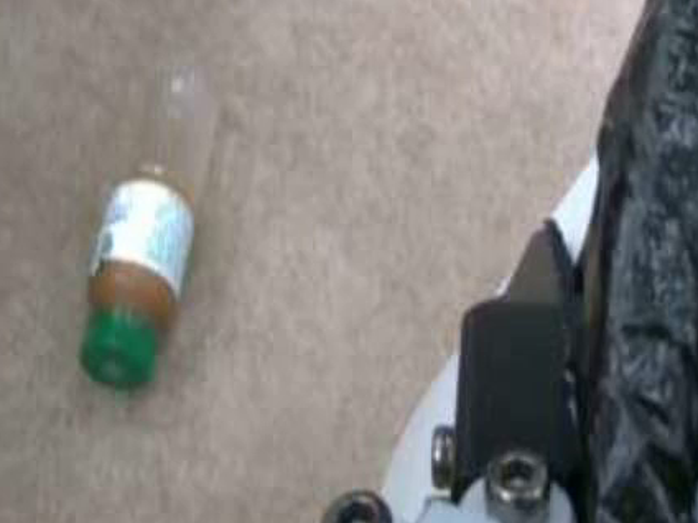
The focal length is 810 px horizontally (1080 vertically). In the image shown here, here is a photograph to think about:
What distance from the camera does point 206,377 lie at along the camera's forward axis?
52.8 cm

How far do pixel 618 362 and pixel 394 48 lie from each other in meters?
0.63

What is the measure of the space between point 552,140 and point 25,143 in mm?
413

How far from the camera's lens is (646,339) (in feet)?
0.30

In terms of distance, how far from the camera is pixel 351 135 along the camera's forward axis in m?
0.65

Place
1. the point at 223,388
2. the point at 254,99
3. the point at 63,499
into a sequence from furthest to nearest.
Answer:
the point at 254,99, the point at 223,388, the point at 63,499

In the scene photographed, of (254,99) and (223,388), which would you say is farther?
(254,99)

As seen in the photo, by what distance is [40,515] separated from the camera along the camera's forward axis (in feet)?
1.54

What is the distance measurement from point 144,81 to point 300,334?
0.605 feet

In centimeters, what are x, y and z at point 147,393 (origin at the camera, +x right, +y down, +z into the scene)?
(-11.7, 6.0, 51.5)

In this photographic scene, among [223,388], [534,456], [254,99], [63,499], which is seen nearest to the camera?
[534,456]

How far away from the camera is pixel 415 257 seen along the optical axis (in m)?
0.61

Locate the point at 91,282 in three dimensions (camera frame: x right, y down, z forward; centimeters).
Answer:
(-14.3, 0.9, 49.9)

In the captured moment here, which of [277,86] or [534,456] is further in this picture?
[277,86]

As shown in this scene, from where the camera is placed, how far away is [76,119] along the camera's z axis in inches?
23.24

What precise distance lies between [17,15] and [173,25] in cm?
10.3

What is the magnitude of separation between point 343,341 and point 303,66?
0.19 m

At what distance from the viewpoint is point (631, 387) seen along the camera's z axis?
0.09m

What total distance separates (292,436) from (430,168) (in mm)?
218

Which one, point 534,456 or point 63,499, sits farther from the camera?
point 63,499

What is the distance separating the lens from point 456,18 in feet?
2.45

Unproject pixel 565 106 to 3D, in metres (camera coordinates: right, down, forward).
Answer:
(0.203, -0.110, 0.737)

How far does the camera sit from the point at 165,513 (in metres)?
0.48
